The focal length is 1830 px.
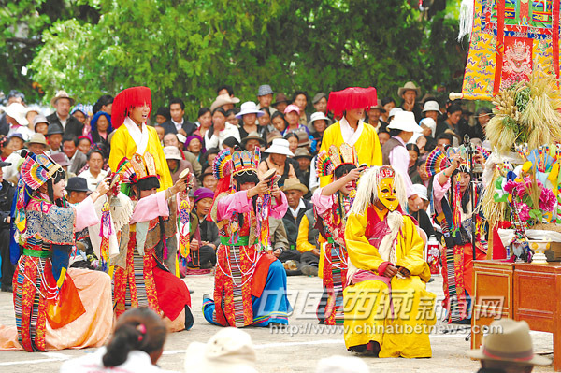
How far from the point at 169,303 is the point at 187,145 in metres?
10.3

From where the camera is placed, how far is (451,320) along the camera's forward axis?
1786 cm

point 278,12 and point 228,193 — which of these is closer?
point 228,193

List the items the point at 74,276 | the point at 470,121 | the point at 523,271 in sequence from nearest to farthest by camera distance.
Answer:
the point at 523,271 < the point at 74,276 < the point at 470,121

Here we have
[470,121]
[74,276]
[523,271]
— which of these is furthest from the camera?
[470,121]

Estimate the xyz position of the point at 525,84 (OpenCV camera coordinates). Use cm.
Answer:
(196, -82, 1468)

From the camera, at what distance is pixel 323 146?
734 inches

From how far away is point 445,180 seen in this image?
1787 cm

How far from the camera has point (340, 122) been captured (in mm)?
18806

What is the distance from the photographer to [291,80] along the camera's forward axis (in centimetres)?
3257

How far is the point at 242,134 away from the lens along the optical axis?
2726 cm

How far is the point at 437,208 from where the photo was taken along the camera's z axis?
60.5ft

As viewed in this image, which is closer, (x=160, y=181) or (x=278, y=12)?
(x=160, y=181)

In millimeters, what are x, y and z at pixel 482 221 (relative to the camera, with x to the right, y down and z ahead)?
(1967, 336, 17825)

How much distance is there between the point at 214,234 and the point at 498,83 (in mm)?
9690

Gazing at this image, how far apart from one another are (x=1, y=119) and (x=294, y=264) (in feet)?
22.1

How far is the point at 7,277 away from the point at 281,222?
398 centimetres

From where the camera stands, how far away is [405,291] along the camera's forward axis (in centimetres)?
1431

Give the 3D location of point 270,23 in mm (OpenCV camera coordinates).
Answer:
(-171, -2841, 32038)

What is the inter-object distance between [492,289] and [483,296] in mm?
162

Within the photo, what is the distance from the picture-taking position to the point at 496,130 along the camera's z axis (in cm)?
1466

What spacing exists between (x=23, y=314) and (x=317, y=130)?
1326cm

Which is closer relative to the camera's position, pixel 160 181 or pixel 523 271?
pixel 523 271
